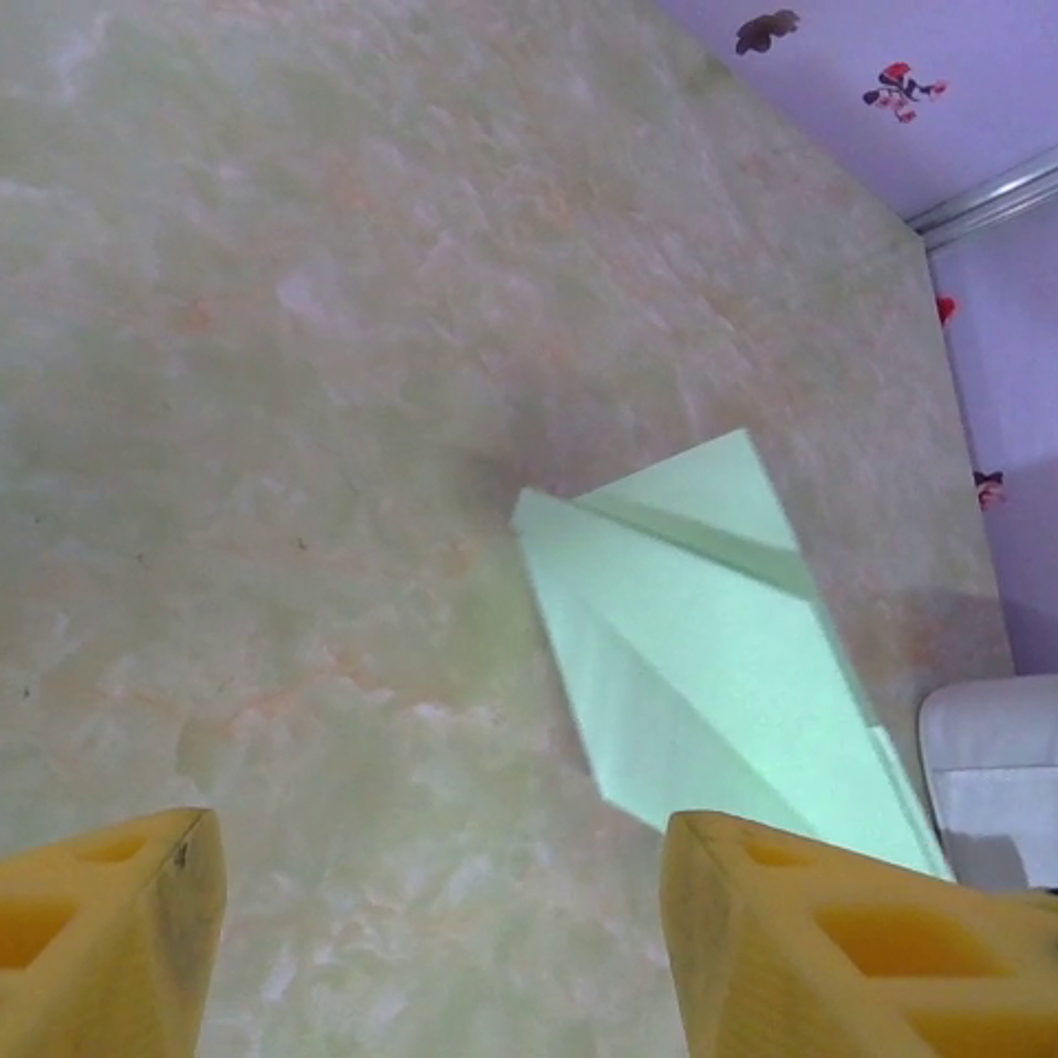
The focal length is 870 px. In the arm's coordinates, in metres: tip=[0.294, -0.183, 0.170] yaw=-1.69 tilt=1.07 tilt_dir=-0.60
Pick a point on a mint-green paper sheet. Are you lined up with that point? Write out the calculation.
Mint-green paper sheet: pixel (708, 682)
Going straight down, the gripper lands at: (29, 831)
Gap right in the picture ≈ 0.175 m
Gap up in the picture ≈ 0.049 m
Picture right, in the arm's axes = (cos(yaw), sin(yaw)) = (cos(-1.69), sin(-1.69)) = (-0.119, -0.993)
Picture up, in the arm's axes = (-sin(yaw), cos(yaw)) = (0.993, -0.119)
Move = gap right · picture right + gap up · picture up = 0.175 · (-0.119, -0.993) + 0.049 · (0.993, -0.119) = (0.028, -0.180) m
Goal = tip + move = (0.294, -0.183) + (0.028, -0.180) = (0.322, -0.363) m
Length of the move = √(0.028² + (-0.180)²) = 0.182 m
Lined up (within 0.02 m)? 0.182 ≥ 0.02, so no
